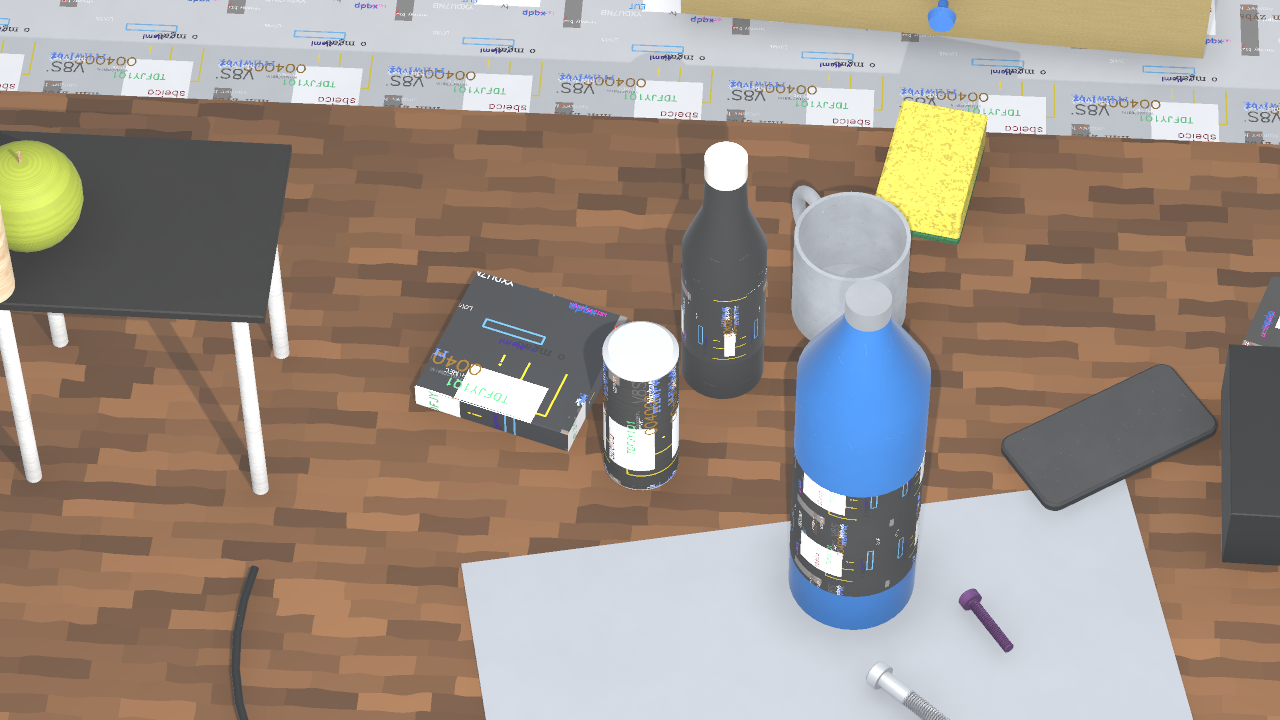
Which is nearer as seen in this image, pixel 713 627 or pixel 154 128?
pixel 713 627

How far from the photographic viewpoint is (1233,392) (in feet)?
9.717

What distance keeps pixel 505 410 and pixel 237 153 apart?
275mm

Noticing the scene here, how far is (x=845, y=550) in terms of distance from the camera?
283.3 cm

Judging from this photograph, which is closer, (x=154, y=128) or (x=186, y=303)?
(x=186, y=303)

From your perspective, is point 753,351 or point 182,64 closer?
point 753,351

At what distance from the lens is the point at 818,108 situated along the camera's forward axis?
4.048 metres

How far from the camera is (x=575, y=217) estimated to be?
123.61 inches

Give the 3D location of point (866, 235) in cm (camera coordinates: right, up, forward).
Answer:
(16.6, 9.1, 307.7)

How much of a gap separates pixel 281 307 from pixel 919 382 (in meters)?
0.524

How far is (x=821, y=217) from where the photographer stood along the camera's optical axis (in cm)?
305.4

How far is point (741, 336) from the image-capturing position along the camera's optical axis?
2981 mm

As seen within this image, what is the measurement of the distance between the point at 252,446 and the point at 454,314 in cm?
20.3

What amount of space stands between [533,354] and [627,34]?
112.3 centimetres

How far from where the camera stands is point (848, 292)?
105.95 inches

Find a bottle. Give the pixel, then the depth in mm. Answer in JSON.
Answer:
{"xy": [858, 465], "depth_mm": 2756}

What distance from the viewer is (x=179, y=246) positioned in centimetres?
284.4

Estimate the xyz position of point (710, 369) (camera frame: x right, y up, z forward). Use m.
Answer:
(0.050, -0.007, 3.009)
